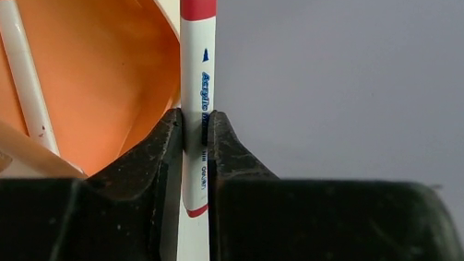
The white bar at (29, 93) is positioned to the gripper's left.
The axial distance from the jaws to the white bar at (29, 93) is 3.9 centimetres.
